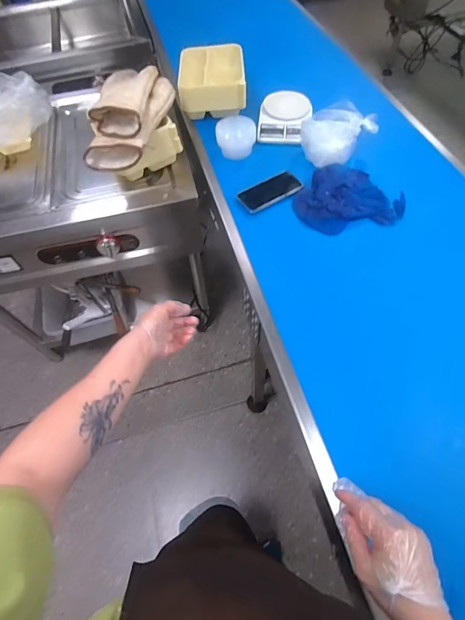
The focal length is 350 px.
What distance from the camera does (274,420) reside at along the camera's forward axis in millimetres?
1279

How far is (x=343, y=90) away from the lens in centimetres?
109.0

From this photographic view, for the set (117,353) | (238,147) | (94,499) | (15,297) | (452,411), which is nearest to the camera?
(117,353)

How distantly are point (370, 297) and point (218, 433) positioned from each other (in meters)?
0.826

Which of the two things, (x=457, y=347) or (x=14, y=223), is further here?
(x=14, y=223)

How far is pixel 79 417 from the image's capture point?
360 millimetres

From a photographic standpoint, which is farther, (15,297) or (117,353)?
(15,297)

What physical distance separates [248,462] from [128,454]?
0.450 meters

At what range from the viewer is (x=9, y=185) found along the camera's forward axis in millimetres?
1026

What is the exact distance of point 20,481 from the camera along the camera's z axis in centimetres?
30.6

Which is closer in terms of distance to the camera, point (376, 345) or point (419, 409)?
point (419, 409)

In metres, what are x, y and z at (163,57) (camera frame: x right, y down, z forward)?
(-0.254, -0.932, 1.279)

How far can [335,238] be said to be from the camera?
78.1 cm

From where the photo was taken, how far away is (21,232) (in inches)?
35.35

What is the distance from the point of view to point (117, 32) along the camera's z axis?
185.8 cm

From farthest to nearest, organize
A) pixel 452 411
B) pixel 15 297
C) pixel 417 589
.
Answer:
1. pixel 15 297
2. pixel 452 411
3. pixel 417 589

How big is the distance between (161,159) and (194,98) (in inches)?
8.29

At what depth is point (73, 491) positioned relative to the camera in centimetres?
123.0

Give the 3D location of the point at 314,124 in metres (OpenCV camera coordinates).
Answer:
(0.198, -0.446, 0.833)

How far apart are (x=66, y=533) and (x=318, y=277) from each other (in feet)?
3.922

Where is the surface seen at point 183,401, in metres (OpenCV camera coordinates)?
(-0.195, 0.364, 1.382)

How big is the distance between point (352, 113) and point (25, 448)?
0.943 metres

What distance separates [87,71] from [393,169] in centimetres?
131.9
